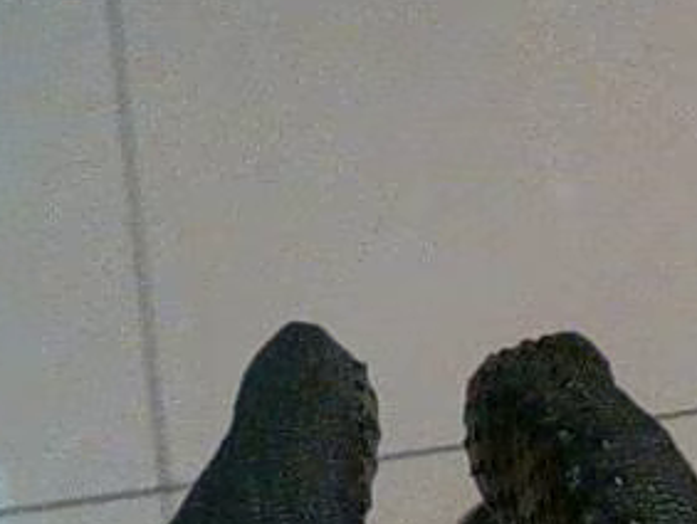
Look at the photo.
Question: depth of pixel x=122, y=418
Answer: 0.656 metres

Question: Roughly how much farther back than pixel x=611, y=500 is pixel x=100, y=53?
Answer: 0.642 metres

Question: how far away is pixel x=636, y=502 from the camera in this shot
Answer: 0.069 metres

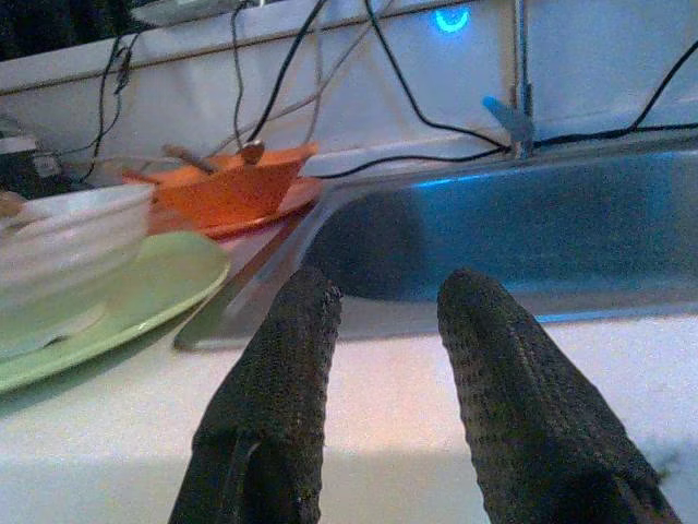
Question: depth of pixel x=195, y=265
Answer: 0.306 metres

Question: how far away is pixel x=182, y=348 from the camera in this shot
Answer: 0.215 metres

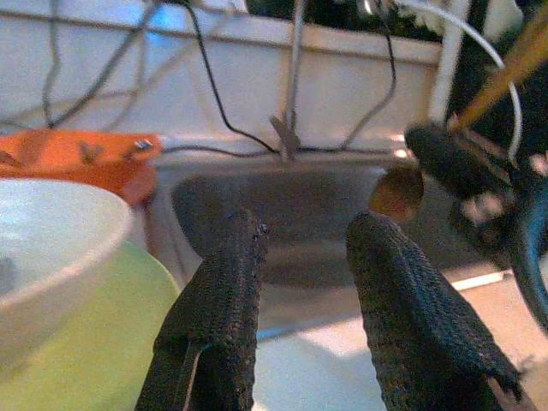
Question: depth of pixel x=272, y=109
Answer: 0.641 metres

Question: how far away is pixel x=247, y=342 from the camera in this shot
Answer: 0.065 metres

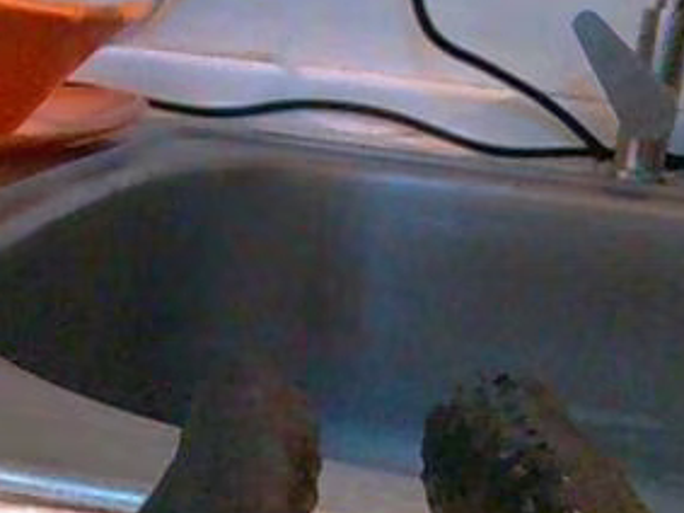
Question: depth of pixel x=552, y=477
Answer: 0.081 metres

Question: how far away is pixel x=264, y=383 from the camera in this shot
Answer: 0.107 metres

